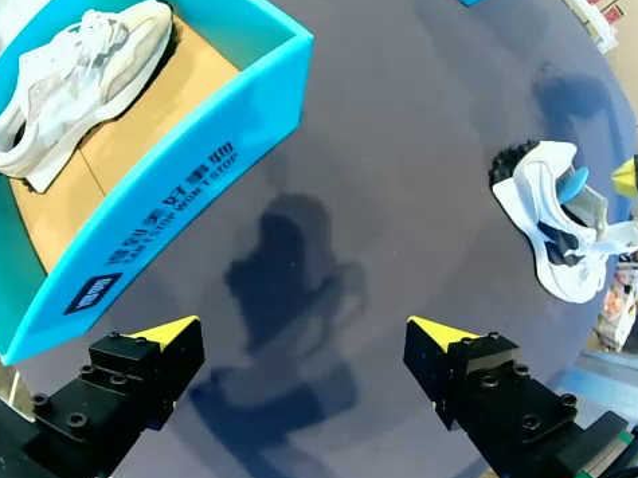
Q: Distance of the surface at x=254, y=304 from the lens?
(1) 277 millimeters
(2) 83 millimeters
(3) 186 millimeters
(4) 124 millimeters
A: (1)
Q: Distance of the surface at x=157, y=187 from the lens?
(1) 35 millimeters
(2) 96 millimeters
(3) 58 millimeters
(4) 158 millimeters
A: (4)
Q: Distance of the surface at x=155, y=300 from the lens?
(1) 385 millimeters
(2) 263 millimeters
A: (2)
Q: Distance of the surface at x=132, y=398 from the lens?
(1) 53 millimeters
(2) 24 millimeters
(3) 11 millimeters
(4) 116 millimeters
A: (1)
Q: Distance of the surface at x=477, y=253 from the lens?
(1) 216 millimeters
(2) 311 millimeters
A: (2)
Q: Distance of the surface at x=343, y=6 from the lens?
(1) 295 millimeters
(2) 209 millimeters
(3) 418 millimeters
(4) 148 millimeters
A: (1)
